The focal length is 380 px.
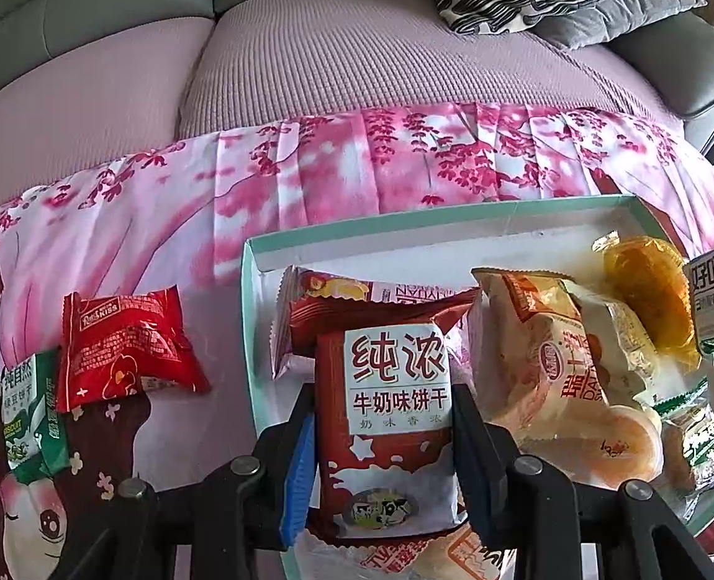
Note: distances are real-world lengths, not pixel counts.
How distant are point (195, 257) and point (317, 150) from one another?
0.126m

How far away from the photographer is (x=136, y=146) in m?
0.348

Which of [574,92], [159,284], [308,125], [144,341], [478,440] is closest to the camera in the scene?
[478,440]

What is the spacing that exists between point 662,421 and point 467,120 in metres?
0.292

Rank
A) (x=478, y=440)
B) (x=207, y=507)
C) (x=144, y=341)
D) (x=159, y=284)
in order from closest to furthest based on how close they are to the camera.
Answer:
(x=207, y=507), (x=478, y=440), (x=144, y=341), (x=159, y=284)

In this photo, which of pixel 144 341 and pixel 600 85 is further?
pixel 600 85

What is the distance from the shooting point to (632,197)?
9.32 inches

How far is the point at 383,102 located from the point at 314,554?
0.366 meters

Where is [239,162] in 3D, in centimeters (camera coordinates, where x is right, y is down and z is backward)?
(-9.4, -10.1, -28.2)

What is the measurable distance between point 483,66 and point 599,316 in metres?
0.350

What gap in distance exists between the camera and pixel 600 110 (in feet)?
1.188

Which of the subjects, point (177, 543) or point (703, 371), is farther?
point (703, 371)

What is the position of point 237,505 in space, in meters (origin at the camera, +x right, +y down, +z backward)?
(-0.024, 0.042, -0.063)

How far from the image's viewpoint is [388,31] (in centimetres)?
41.3

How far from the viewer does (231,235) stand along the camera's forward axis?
9.50 inches

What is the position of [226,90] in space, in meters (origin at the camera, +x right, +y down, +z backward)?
(-0.148, -0.222, -0.368)

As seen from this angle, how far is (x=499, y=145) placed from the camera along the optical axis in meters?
0.300

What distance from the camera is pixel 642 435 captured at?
13.2 cm

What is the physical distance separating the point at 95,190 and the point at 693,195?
0.593m

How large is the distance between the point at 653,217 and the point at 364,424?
0.274m

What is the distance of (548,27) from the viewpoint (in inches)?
16.26

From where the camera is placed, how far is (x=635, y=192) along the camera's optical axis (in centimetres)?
28.5

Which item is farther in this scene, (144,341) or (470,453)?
(144,341)
